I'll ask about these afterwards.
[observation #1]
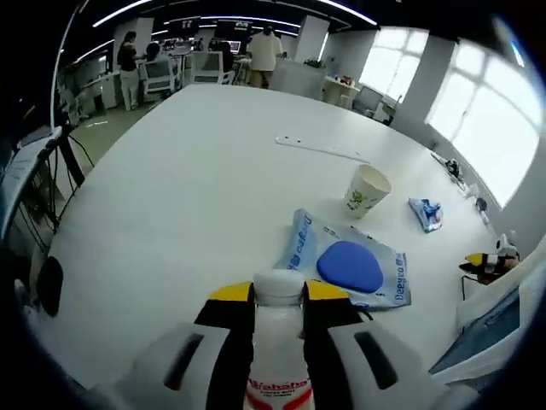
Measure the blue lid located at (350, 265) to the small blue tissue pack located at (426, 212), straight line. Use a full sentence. The vector from the blue lid located at (350, 265) to the small blue tissue pack located at (426, 212) has a length of 12.4in.
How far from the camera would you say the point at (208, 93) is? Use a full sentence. Measured from the camera, the point at (208, 93) is 25.4in away.
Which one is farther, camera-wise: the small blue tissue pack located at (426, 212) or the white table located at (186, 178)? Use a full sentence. Of the small blue tissue pack located at (426, 212) and the white table located at (186, 178), the one farther from the camera is the small blue tissue pack.
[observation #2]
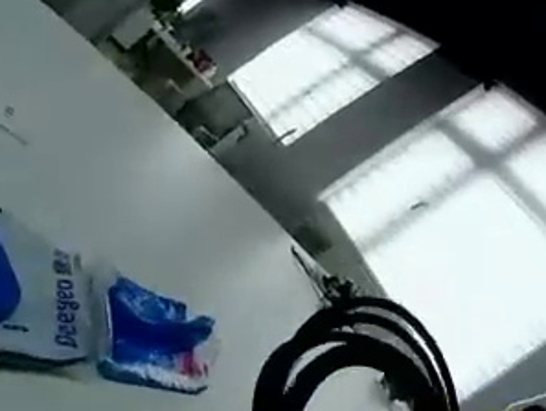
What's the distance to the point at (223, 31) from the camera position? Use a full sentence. In camera coordinates, the point at (223, 31) has a depth of 213.3in.
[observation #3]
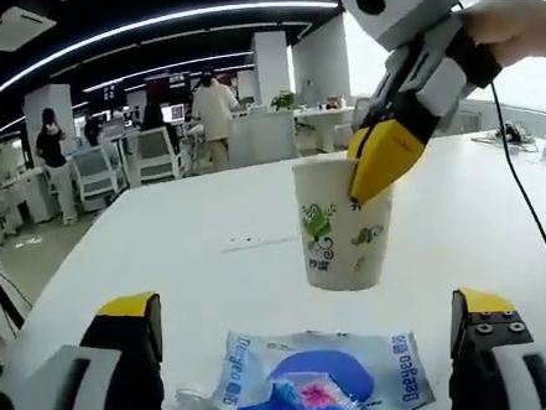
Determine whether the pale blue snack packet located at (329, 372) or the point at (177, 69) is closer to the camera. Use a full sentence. Between the pale blue snack packet located at (329, 372) and the point at (177, 69), the one that comes first in depth is the pale blue snack packet located at (329, 372).
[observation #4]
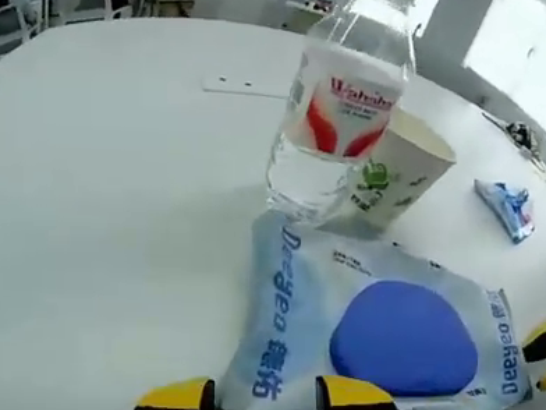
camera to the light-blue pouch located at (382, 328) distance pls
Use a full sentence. Looking through the camera, the light-blue pouch located at (382, 328) is about 5.6in away.
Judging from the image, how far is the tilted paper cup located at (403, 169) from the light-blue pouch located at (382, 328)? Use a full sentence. Going straight from the tilted paper cup located at (403, 169) to the light-blue pouch located at (382, 328) covers 3.9in.
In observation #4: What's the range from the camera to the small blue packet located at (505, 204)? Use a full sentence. The depth of the small blue packet located at (505, 204) is 12.1in.
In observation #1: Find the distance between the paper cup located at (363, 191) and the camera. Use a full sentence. The camera depth at the paper cup located at (363, 191) is 10.6in.
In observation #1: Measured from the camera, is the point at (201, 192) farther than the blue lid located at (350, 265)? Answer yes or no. Yes
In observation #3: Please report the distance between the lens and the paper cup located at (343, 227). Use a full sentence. The image puts the paper cup located at (343, 227) at a depth of 5.8in.
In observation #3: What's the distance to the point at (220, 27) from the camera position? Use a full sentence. In camera coordinates, the point at (220, 27) has a depth of 178.3in.
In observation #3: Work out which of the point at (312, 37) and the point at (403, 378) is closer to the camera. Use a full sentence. Between the point at (312, 37) and the point at (403, 378), the one closer to the camera is the point at (403, 378).
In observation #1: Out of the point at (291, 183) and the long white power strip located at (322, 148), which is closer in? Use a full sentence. Of the point at (291, 183) and the long white power strip located at (322, 148), nearest the camera position is the point at (291, 183).
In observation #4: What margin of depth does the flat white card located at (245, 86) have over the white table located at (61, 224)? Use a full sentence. The flat white card located at (245, 86) sits deeper in the scene than the white table located at (61, 224), by 8.5in.
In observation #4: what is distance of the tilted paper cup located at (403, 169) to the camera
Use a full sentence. From where the picture was taken, the tilted paper cup located at (403, 169) is about 7.0in away.
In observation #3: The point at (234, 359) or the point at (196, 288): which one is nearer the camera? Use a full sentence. Checking the point at (234, 359) against the point at (196, 288), the one with less depth is the point at (234, 359).
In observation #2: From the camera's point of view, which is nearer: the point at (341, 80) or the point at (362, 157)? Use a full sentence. Of the point at (341, 80) and the point at (362, 157), the lower depth value goes to the point at (362, 157).
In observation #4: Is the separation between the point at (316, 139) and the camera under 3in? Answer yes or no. No
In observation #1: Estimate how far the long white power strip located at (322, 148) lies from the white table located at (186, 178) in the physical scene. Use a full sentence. The white table located at (186, 178) and the long white power strip located at (322, 148) are 13.8in apart.
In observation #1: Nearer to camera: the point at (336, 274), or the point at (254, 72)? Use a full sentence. Of the point at (254, 72) and the point at (336, 274), the one nearer the lens is the point at (336, 274).
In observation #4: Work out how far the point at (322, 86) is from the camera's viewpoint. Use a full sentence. In camera coordinates, the point at (322, 86) has a depth of 5.3in.
